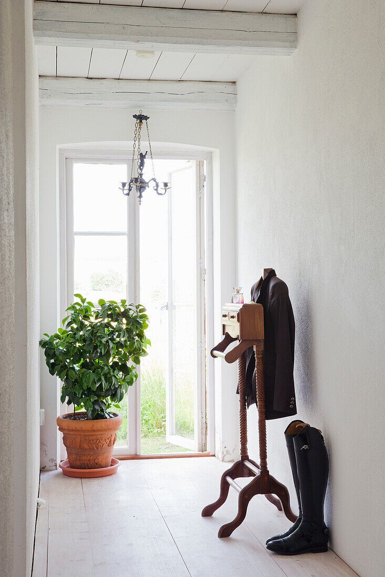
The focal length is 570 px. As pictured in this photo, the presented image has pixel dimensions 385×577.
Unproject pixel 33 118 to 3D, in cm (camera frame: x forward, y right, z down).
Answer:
(323, -89, -96)

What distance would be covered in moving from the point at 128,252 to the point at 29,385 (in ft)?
7.50

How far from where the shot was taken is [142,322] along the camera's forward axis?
168 inches

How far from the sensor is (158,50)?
3242 millimetres

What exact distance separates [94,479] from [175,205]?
2.26 metres

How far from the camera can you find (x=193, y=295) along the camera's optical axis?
4816 mm

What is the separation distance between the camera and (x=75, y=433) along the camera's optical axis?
13.3 ft

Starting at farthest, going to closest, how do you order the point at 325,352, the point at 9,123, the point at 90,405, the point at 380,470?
the point at 90,405
the point at 325,352
the point at 380,470
the point at 9,123

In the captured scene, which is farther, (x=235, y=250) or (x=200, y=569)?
(x=235, y=250)

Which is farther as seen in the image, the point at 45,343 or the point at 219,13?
the point at 45,343

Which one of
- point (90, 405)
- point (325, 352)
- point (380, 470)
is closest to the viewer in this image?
point (380, 470)

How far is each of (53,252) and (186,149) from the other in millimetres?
1387

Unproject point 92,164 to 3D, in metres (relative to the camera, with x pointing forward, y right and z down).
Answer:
(4.70, -0.82, -1.02)

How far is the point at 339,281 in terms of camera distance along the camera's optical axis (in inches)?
105

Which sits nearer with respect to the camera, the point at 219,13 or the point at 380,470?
the point at 380,470

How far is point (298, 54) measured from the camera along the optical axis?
3.14 meters

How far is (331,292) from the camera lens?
9.00ft

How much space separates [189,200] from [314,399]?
2.38 m

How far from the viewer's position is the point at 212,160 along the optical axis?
478cm

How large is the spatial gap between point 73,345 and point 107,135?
165cm

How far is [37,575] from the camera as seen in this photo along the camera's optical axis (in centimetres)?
257

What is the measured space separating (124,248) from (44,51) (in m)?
1.65

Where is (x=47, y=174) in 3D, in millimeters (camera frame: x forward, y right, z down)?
(4320, -1091, -856)
